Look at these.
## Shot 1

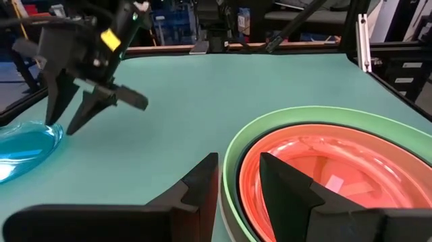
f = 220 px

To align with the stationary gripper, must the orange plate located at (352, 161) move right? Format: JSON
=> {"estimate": false}
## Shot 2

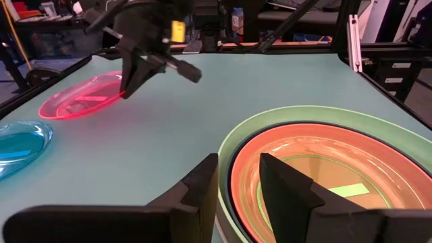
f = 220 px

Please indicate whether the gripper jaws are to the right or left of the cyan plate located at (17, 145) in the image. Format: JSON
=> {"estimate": "right"}
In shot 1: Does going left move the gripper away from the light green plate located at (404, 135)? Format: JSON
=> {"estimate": true}
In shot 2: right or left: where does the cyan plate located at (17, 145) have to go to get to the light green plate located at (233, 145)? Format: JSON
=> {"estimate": "right"}
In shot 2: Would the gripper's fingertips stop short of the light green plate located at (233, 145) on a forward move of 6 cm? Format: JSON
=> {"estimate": true}
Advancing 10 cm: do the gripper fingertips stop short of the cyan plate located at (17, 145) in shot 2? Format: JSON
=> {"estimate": true}
